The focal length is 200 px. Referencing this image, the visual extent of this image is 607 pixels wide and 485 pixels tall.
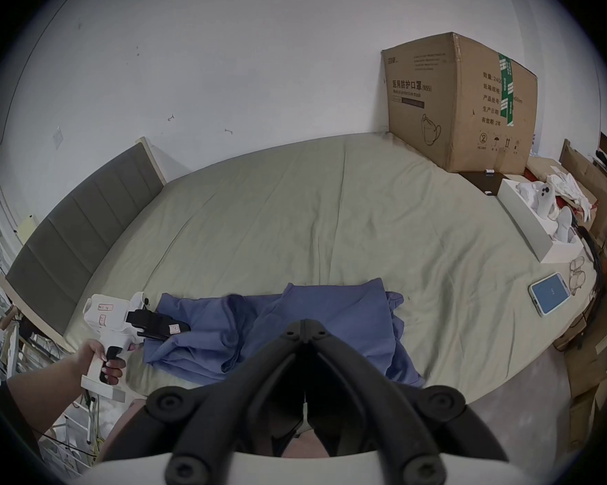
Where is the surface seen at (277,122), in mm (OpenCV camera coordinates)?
(-142, -668, 951)

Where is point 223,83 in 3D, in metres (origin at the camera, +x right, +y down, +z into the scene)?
(-0.428, -0.855, 0.768)

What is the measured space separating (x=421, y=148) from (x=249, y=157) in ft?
2.787

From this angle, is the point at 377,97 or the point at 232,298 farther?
the point at 377,97

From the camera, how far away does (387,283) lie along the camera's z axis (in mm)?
305

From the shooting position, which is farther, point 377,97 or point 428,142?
point 377,97

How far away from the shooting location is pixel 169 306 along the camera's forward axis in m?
0.324

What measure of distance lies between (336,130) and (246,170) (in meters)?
0.568

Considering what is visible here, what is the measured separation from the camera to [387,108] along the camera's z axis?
2.899ft

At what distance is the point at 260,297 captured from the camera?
0.325 metres

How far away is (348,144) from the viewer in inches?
33.28

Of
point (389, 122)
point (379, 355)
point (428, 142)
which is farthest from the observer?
point (389, 122)

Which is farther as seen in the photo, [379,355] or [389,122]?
[389,122]

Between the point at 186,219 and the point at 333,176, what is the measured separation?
1.714 feet

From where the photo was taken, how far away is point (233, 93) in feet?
2.677

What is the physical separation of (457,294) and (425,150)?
667 millimetres

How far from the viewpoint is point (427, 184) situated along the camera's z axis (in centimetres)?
49.5

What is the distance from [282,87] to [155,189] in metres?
0.990

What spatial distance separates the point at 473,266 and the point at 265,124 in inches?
43.83

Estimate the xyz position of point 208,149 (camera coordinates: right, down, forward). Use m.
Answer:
(-0.579, -0.568, 1.026)

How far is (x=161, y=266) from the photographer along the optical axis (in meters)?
0.445

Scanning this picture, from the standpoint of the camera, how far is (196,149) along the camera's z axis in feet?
3.335

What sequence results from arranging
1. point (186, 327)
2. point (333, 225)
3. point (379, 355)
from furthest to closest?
point (333, 225), point (186, 327), point (379, 355)
